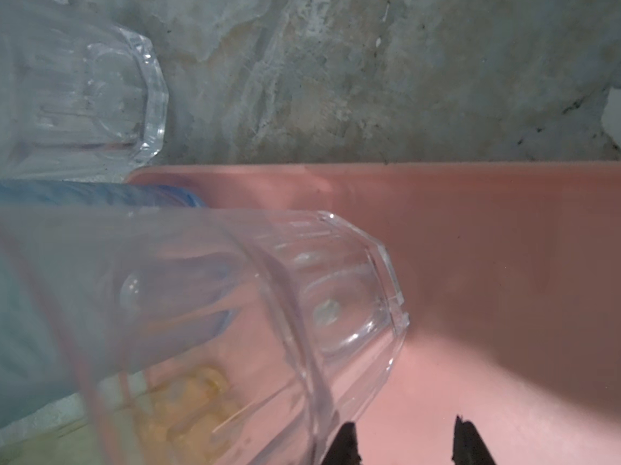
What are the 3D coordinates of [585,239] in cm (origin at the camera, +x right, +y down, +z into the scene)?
(7.4, 0.2, 8.4)

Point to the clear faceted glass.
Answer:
[208,335]

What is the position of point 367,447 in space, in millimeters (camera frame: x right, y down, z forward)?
(23, 79, 140)

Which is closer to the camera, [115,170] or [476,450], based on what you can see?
[476,450]

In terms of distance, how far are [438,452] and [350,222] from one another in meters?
0.08

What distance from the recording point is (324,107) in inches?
5.33

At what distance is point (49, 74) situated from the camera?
0.17 metres

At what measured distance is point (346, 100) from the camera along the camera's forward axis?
129mm

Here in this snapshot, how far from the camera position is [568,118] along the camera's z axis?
0.280 feet

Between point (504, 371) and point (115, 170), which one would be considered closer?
point (504, 371)

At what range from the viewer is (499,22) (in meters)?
0.09

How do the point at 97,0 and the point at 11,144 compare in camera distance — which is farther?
the point at 97,0

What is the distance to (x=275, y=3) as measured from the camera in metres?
0.14

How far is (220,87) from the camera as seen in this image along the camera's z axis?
0.550ft

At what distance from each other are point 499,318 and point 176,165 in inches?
6.16

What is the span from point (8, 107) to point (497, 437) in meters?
0.20

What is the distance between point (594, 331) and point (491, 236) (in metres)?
0.04

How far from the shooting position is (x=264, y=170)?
15.3cm
